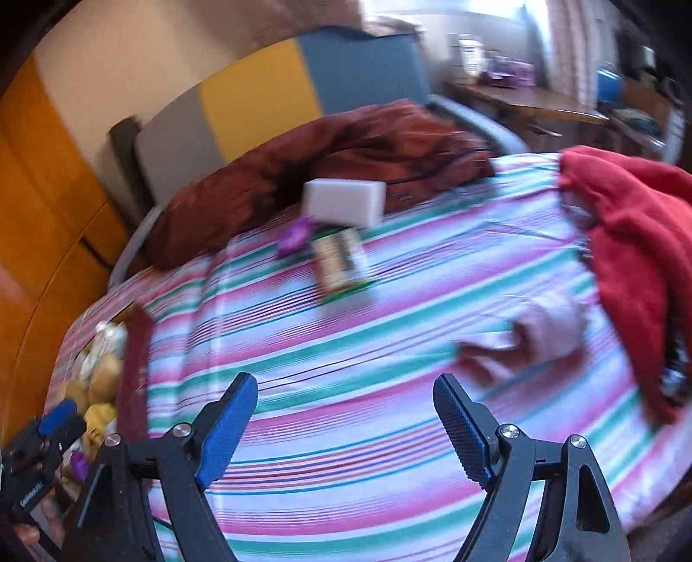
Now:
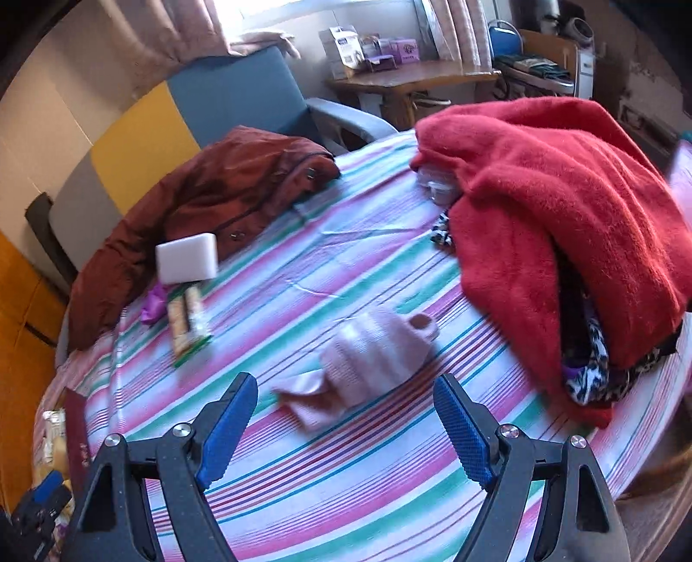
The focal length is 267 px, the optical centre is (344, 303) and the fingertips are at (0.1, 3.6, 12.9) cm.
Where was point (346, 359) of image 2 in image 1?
[546, 322]
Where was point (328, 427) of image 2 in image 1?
[507, 383]
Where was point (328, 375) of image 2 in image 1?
[526, 334]
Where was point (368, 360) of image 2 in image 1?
[558, 328]
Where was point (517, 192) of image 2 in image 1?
[648, 235]
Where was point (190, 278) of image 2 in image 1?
[347, 221]
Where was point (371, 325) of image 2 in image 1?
[562, 300]
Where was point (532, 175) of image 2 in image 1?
[656, 226]
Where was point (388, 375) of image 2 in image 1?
[566, 344]
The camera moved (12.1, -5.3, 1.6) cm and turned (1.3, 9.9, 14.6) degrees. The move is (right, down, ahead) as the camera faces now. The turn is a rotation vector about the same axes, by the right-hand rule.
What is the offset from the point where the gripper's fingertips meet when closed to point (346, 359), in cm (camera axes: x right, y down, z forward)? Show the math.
In image 1: (546, 322)
Lens distortion: too large to triangulate
Depth by eye ≈ 17.0 cm
Right of the camera = (x - centre x) * depth / focal length = (346 - 344) * 17.0 / 267 = 0.1 cm
Down from the camera = (y - centre y) * depth / focal length = (359 - 303) * 17.0 / 267 = 3.6 cm
Offset = (right, down, depth) - fingertips = (0.1, 3.6, 17.0) - (0.1, 3.6, 12.9) = (0.0, 0.0, 4.1) cm
Between the fingers? no
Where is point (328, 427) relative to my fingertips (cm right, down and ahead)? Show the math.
In image 1: (507, 383)
Lens distortion: too large to triangulate
Depth by eye ≈ 18.4 cm
Right of the camera ≈ -1.2 cm
Down from the camera ≈ 9.3 cm
Offset = (right, down, depth) - fingertips = (-1.2, 9.3, 18.4) - (0.1, 3.6, 12.9) = (-1.3, 5.7, 5.5) cm
Between the fingers? no
